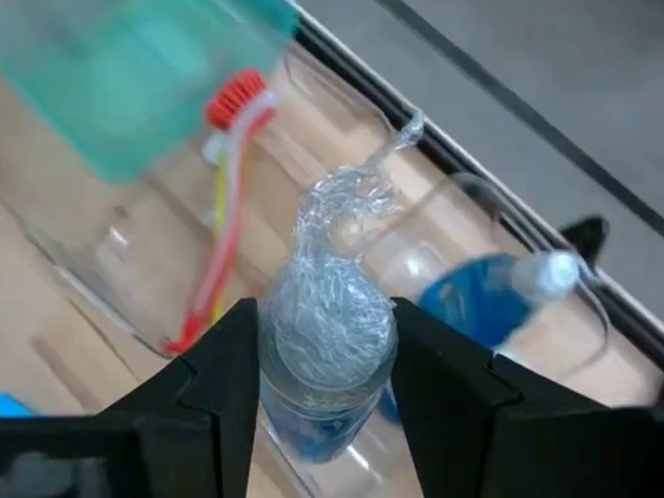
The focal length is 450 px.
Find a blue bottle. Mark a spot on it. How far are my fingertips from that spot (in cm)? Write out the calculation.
Where the fingertips would meet: pixel (332, 324), depth ≈ 10.9 cm
Blue bottle: pixel (489, 296), depth ≈ 31.0 cm
Forward = object depth - fingertip depth = 31.0 - 10.9 = 20.1 cm
Right of the fingertips ≈ 12.8 cm
Down from the fingertips ≈ 1.5 cm
Distance = sqrt(forward^2 + right^2 + down^2) = sqrt(20.1^2 + 12.8^2 + 1.5^2) = 23.9 cm
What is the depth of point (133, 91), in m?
0.464
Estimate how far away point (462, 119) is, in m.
1.640
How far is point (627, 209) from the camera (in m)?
1.603
